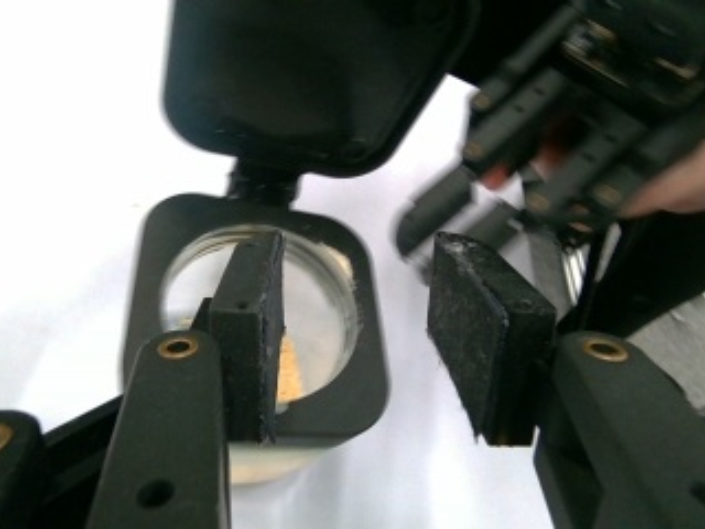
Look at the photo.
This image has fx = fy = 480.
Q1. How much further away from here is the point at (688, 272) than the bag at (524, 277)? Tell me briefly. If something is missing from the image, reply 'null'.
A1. null

